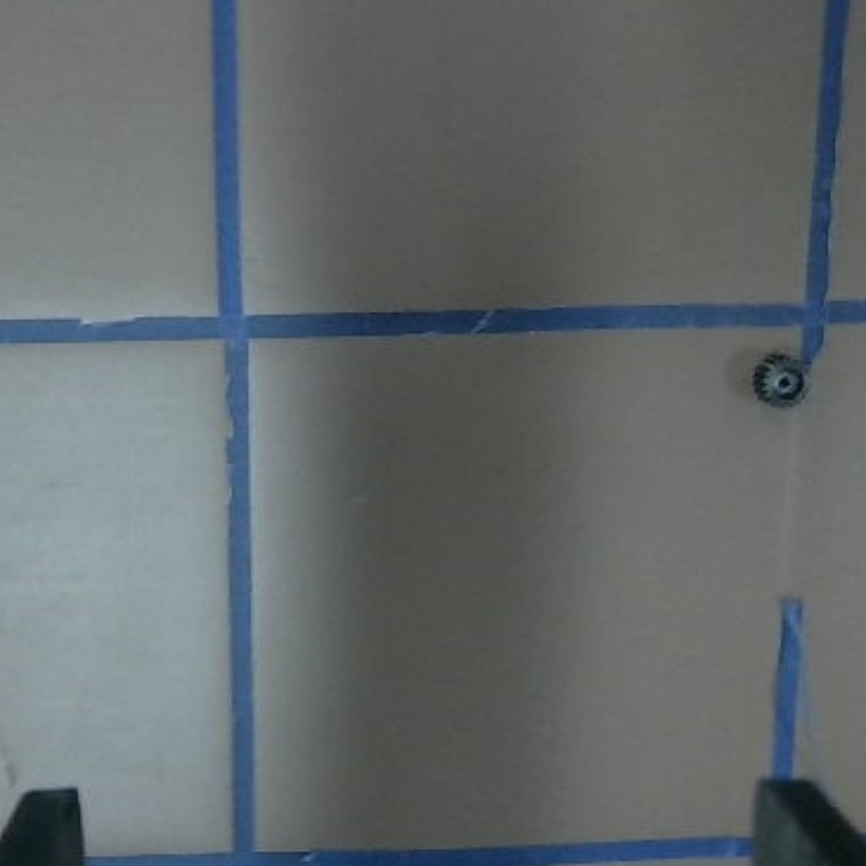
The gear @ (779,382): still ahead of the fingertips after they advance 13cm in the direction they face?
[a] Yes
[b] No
a
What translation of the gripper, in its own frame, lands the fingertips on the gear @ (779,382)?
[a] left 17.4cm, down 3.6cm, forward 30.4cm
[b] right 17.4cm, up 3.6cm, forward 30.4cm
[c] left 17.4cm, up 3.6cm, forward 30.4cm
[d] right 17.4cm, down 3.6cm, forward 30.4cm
b
